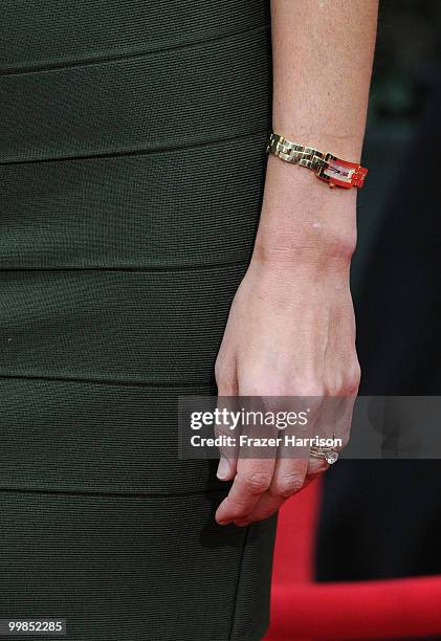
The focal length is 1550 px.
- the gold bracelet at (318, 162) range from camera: 83.6 centimetres.
